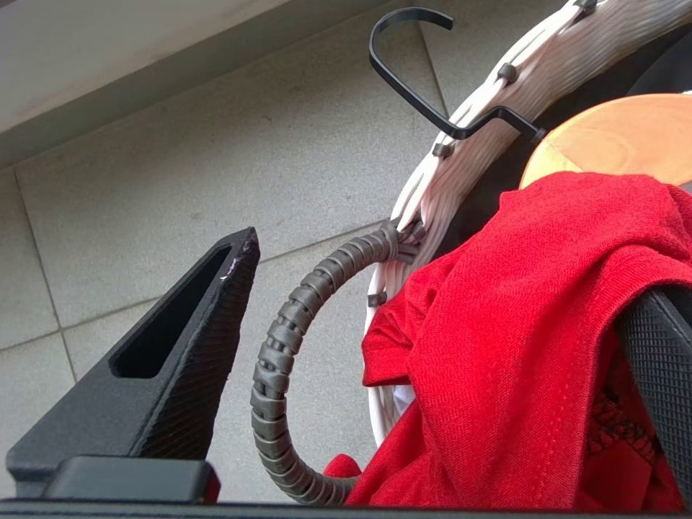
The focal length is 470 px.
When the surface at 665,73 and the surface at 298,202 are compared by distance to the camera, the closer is the surface at 665,73.
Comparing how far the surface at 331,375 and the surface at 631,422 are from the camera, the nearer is the surface at 631,422.
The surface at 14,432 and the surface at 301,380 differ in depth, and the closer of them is the surface at 301,380.
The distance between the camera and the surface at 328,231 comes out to 57.5 centimetres.
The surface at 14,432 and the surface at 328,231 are 53.2 centimetres apart.
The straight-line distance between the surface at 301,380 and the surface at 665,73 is 49.3 centimetres.
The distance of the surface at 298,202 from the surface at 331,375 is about 21.6 centimetres.
